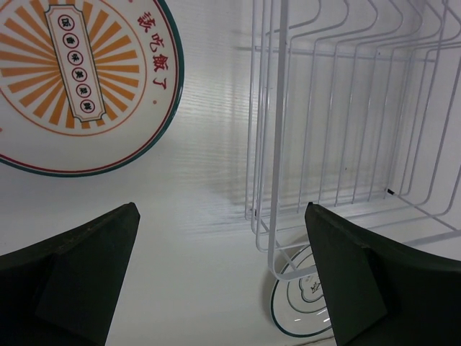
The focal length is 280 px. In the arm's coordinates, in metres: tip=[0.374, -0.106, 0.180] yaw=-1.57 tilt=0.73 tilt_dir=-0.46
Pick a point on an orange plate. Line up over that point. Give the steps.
Orange plate: pixel (79, 79)
Going straight down, the gripper lands at: (167, 156)
Error right in the picture ≈ -0.076 m
Error up in the picture ≈ 0.077 m
Picture right, in the arm's axes = (cos(yaw), sin(yaw)) = (cos(-1.57), sin(-1.57)) = (0.001, -1.000)
Picture up, in the arm's axes = (-sin(yaw), cos(yaw)) = (1.000, 0.001)
Move = error right × picture right + error up × picture up = -0.076 × (0.001, -1.000) + 0.077 × (1.000, 0.001) = (0.077, 0.076) m
New position = tip + move = (0.374, -0.106) + (0.077, 0.076) = (0.451, -0.030) m
Distance to move = √(0.077² + 0.076²) = 0.108 m
Lined up to begin with (within 0.02 m)? 0.108 ≥ 0.02, so no
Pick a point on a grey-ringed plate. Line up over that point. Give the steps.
Grey-ringed plate: pixel (306, 306)
Going straight down, the gripper lands at: (167, 156)
Error right in the picture ≈ 0.202 m
Error up in the picture ≈ -0.260 m
Picture right, in the arm's axes = (cos(yaw), sin(yaw)) = (cos(-1.57), sin(-1.57)) = (0.001, -1.000)
Picture up, in the arm's axes = (-sin(yaw), cos(yaw)) = (1.000, 0.001)
Move = error right × picture right + error up × picture up = 0.202 × (0.001, -1.000) + (-0.260) × (1.000, 0.001) = (-0.260, -0.202) m
New position = tip + move = (0.374, -0.106) + (-0.260, -0.202) = (0.114, -0.308) m
Distance to move = √((-0.260)² + (-0.202)²) = 0.329 m
Lined up to begin with (within 0.02 m)? 0.329 ≥ 0.02, so no
